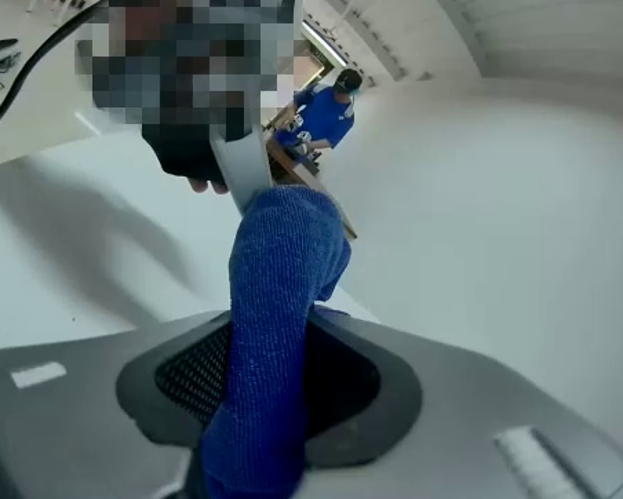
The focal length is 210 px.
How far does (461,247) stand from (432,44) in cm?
251.1

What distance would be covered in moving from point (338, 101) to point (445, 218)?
1111 mm

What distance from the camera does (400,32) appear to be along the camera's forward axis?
178.4cm

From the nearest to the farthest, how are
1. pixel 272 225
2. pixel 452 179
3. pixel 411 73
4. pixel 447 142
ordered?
pixel 272 225 < pixel 452 179 < pixel 447 142 < pixel 411 73

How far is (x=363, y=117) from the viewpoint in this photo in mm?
2813

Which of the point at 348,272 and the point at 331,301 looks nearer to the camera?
the point at 331,301

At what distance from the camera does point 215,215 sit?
30.8 cm

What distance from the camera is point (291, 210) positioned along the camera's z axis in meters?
0.108

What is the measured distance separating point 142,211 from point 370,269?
4.268ft

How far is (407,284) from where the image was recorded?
44.20 inches

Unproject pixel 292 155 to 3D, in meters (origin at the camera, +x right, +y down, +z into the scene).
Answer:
(-0.129, -0.720, 1.482)

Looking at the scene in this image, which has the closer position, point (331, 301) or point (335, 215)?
point (335, 215)

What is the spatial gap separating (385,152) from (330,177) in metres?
0.729

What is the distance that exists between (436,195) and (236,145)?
148.9cm

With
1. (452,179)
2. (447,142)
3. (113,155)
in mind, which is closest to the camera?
(113,155)

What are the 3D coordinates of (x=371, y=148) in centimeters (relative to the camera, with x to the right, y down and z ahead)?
(70.7, -110.5, 215.6)

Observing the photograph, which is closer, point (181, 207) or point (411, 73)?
point (181, 207)

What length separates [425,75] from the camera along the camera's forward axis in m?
2.179

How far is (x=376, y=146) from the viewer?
2.098 meters

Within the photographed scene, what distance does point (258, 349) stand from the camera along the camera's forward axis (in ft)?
0.285

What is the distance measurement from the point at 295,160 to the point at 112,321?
1.585 m

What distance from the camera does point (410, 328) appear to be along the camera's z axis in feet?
3.214

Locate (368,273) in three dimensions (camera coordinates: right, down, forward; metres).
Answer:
(0.359, 0.155, 1.332)
